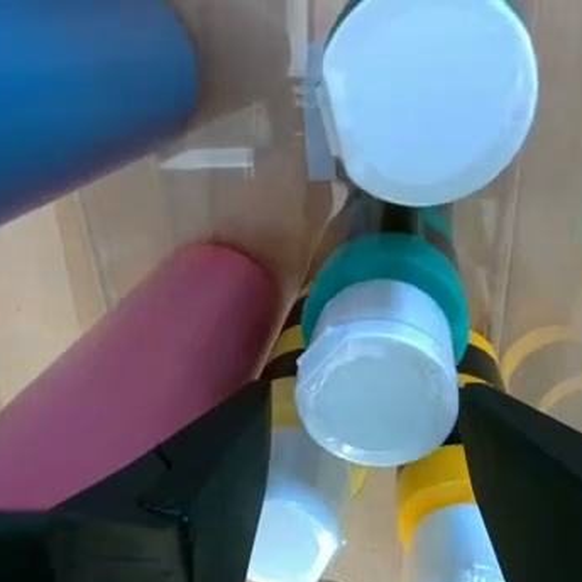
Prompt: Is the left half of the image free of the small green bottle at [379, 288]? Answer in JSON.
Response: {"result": "yes"}

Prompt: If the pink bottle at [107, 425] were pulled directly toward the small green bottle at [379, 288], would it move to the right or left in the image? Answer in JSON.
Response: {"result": "right"}

